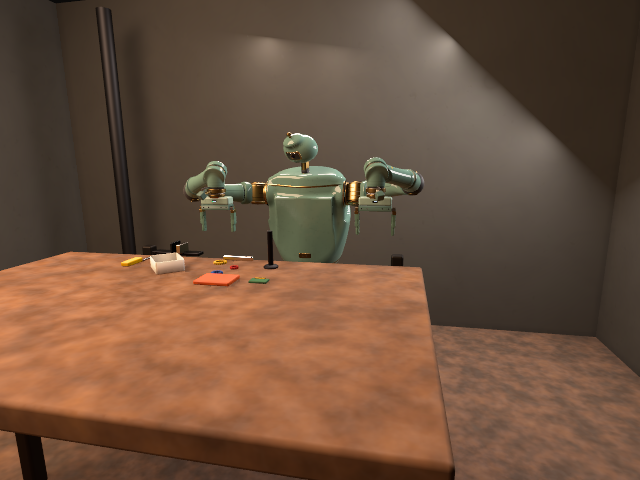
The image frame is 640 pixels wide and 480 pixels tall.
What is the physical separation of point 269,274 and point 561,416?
1.648 m

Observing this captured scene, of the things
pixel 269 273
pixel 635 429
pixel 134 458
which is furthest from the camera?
pixel 635 429

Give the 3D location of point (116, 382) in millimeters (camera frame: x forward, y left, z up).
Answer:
(707, 368, -258)

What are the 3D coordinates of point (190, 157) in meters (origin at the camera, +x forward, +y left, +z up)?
(3.146, 1.042, 0.664)

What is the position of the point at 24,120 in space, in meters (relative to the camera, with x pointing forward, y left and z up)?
(2.903, 2.195, 0.888)

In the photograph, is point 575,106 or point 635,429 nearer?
point 635,429

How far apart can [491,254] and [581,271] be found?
60.0 centimetres

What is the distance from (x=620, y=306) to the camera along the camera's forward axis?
247.8cm

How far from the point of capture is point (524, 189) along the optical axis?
2686mm

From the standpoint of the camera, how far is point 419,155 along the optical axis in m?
2.783

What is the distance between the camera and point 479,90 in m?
2.624

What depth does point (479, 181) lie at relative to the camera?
8.973 ft

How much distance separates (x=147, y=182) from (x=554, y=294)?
10.713 ft

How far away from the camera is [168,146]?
3166mm

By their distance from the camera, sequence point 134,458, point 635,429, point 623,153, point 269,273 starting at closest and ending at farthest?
point 269,273
point 134,458
point 635,429
point 623,153

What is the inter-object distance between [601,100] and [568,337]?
1607 mm

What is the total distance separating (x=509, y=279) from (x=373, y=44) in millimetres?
1921

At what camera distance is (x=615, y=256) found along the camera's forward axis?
255.4 centimetres

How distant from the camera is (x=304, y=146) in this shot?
5.571 ft

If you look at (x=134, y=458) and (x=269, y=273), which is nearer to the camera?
(x=269, y=273)

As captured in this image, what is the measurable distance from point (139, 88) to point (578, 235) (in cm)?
344.8

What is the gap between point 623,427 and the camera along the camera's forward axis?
72.38 inches

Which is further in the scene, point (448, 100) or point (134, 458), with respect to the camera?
point (448, 100)
